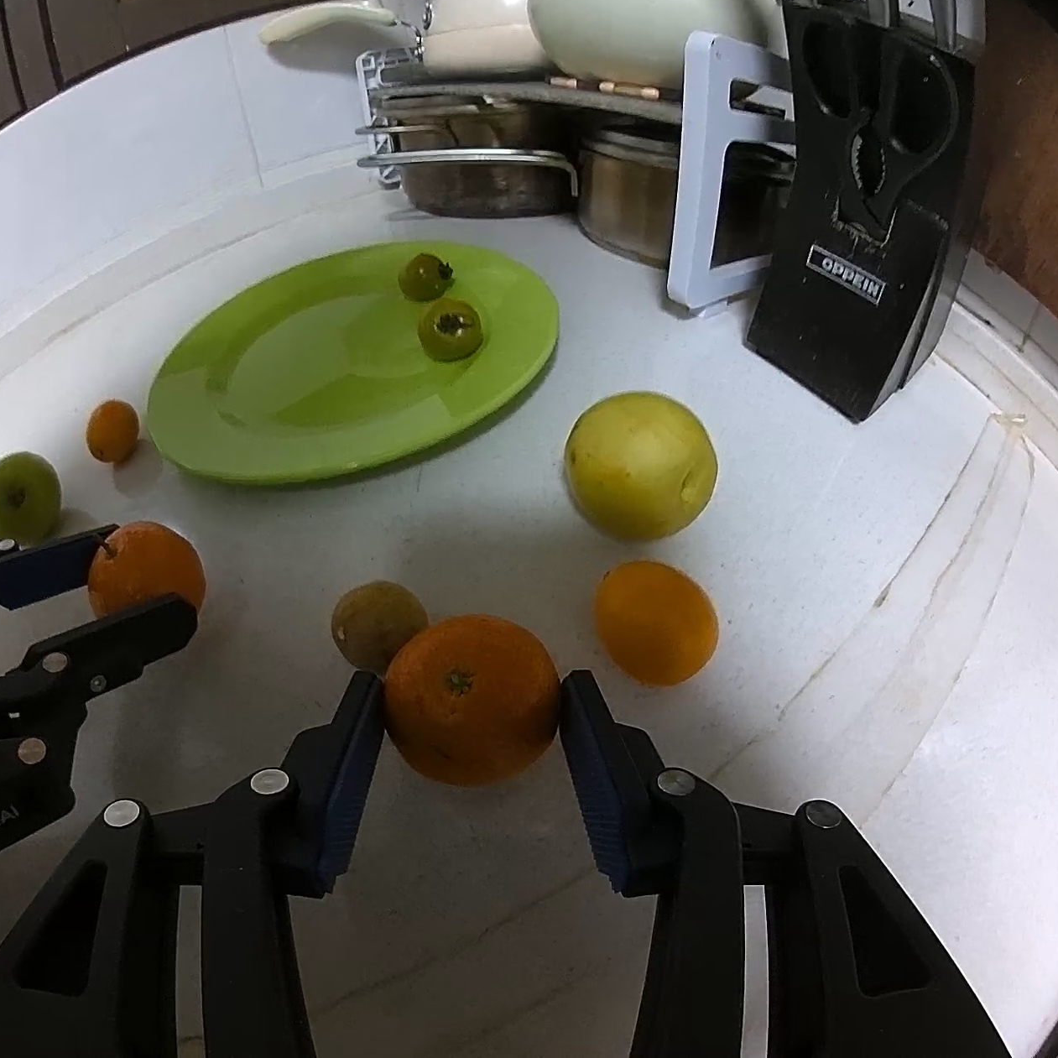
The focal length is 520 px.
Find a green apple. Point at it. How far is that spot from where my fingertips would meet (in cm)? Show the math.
Where the fingertips would meet: pixel (475, 686), depth ≈ 12.9 cm
Green apple: pixel (638, 454), depth ≈ 14.6 cm
Ahead = object depth − fingertip depth = 14.6 − 12.9 = 1.7 cm
Right of the fingertips ≈ 4.9 cm
Down from the fingertips ≈ -6.3 cm
Total distance = √(ahead² + right² + down²) = √(1.7² + 4.9² + (-6.3)²) = 8.2 cm
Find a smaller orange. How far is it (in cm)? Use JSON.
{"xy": [657, 624], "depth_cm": 13.0}
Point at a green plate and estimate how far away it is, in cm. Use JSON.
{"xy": [307, 377], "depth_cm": 24.7}
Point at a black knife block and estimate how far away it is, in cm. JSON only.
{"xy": [852, 340], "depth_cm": 18.4}
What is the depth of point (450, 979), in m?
0.101
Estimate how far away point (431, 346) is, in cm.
23.1
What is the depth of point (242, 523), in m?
0.198
